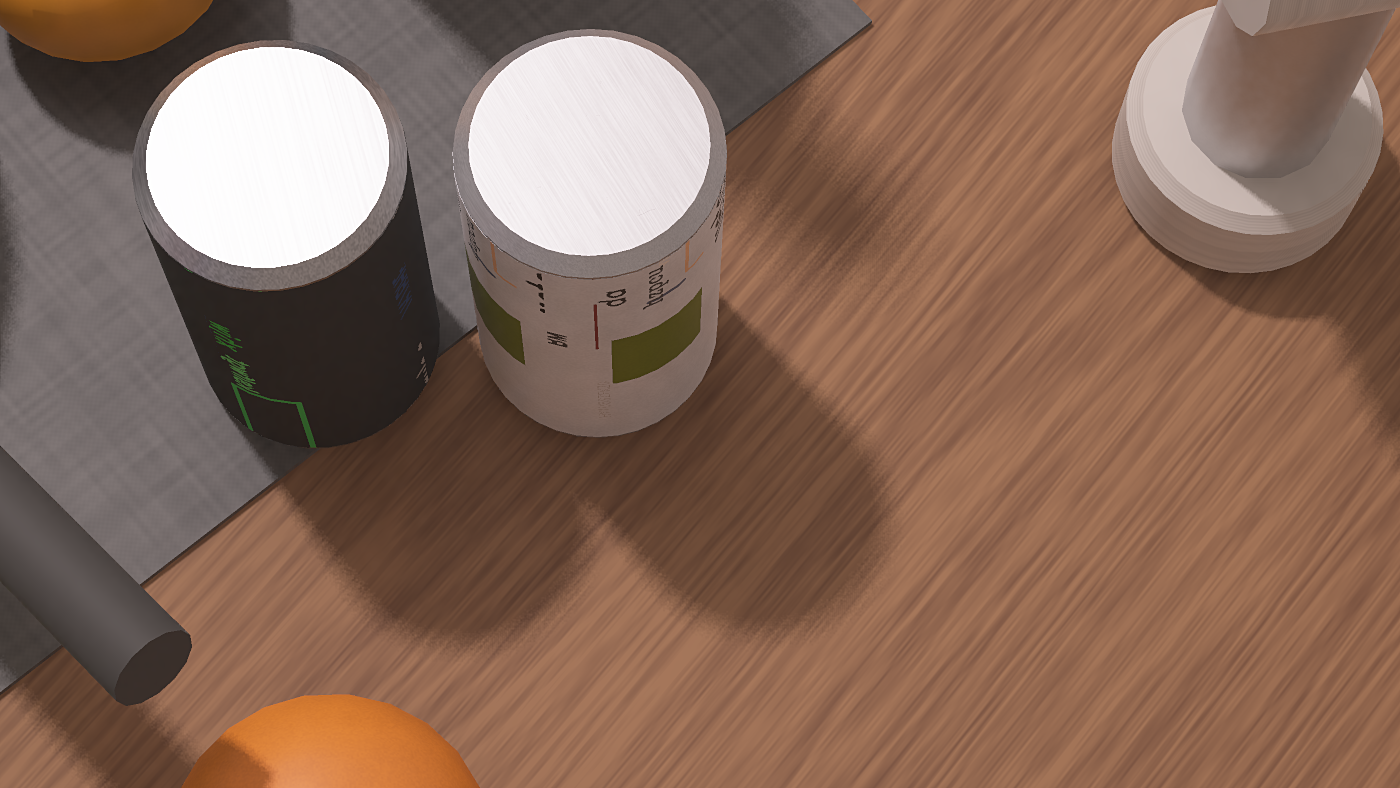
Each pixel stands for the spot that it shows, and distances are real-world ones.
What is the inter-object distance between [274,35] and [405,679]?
7.72 inches

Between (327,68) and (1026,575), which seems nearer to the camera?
(327,68)

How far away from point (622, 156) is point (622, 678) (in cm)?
15.7

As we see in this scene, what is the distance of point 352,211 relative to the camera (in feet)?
2.260

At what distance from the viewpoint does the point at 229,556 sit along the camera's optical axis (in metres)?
0.788

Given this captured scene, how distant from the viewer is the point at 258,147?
27.33 inches

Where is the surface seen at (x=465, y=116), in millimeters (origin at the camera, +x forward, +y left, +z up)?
(700, 57, 67)

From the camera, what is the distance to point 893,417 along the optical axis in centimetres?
80.5

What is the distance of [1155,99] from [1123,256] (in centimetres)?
4.8

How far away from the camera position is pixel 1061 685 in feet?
2.557

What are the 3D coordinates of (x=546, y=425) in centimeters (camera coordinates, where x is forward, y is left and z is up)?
(79.5, 4.2, -0.9)

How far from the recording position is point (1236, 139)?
777 mm

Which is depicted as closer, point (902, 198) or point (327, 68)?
point (327, 68)

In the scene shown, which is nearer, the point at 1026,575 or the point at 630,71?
the point at 630,71

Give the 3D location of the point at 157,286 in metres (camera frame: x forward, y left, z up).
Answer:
(0.813, 0.152, 0.030)

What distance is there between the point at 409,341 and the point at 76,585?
0.135 meters

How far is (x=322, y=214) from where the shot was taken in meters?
0.688

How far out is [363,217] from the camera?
27.10 inches

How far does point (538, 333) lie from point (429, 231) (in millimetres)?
102

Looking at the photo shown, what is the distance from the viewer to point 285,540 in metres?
0.790

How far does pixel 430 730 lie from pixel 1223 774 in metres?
0.213
